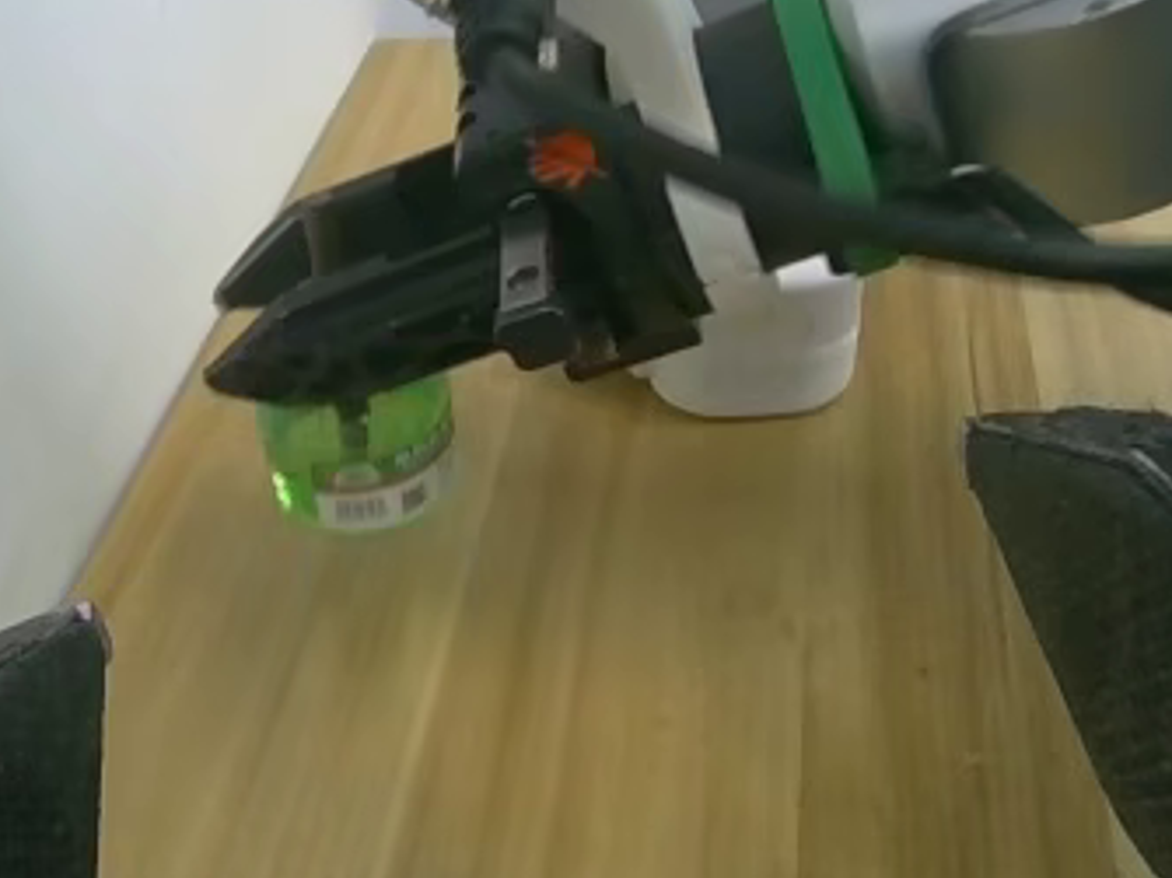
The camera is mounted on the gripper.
Could you tell me whether the liquid bottle at (351, 463) would fit into a gap 2.1 centimetres wide?
Answer: No
